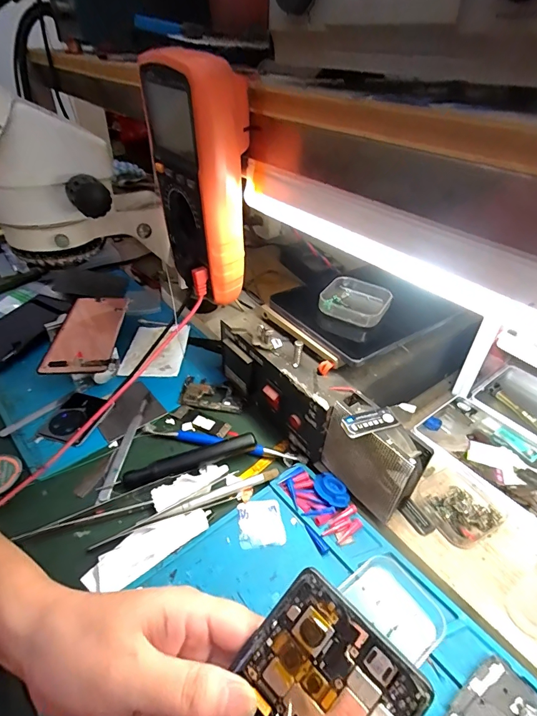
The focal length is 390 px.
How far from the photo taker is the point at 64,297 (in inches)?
22.95

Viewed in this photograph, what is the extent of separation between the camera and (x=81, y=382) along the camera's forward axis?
456 millimetres

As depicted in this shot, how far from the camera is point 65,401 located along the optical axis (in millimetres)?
432

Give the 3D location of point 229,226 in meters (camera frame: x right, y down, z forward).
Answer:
(-0.031, -0.106, 0.314)

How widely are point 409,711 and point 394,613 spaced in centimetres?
11.3

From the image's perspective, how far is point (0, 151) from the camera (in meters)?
0.323

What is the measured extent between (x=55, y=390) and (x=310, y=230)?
0.345 m

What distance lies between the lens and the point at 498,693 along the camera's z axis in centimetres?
24.2

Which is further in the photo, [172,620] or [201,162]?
[201,162]

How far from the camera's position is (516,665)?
0.845 ft

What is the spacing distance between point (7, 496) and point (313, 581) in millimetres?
280

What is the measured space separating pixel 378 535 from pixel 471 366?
8.87 inches

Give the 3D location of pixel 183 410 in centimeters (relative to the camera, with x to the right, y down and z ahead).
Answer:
(-9.4, 5.9, 43.2)

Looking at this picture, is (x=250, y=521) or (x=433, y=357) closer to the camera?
(x=250, y=521)

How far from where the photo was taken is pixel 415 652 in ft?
0.855

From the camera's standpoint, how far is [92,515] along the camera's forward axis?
12.94 inches

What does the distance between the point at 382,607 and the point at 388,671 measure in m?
0.110

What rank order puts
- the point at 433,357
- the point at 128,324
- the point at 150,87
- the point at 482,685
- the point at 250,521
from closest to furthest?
the point at 482,685 → the point at 150,87 → the point at 250,521 → the point at 433,357 → the point at 128,324

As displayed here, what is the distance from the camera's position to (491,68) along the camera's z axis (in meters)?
0.178

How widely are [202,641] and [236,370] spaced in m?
0.260

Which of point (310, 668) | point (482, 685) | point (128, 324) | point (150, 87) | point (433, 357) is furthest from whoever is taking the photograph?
point (128, 324)

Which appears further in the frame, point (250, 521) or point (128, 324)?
point (128, 324)

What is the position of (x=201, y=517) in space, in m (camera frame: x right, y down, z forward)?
(-0.056, 0.136, 0.331)
